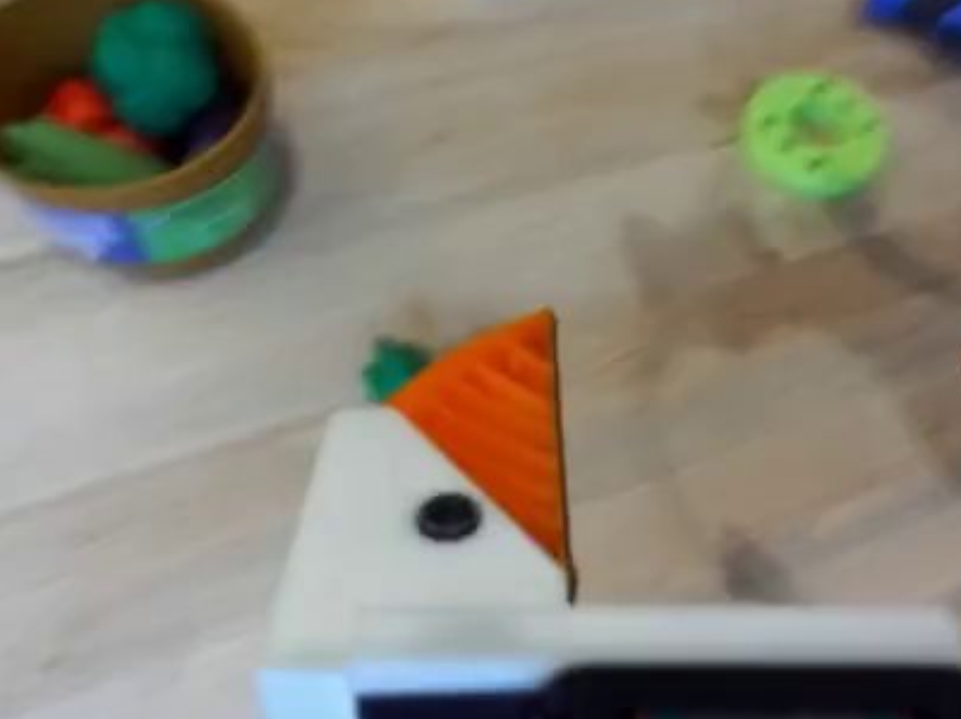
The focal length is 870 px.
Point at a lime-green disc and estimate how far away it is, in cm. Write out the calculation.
Location: (816, 125)
Edges: (744, 137), (885, 137)
Apparent size = 885 - 744 = 141 px
Physical size ~ 8.9 cm
Distance from the camera = focal length * physical size / apparent size = 870 * 8.9 / 141 = 54.9 cm
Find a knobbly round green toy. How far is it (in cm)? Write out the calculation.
Location: (154, 53)
Edges: (124, 9), (190, 114)
Apparent size = sqrt((190 - 124)**2 + (114 - 9)**2) = 124 px
Physical size ~ 6.0 cm
Distance from the camera = focal length * physical size / apparent size = 870 * 6.0 / 124 = 42.1 cm
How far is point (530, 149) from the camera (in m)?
0.531
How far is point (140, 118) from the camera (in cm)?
42.3
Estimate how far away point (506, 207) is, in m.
0.510
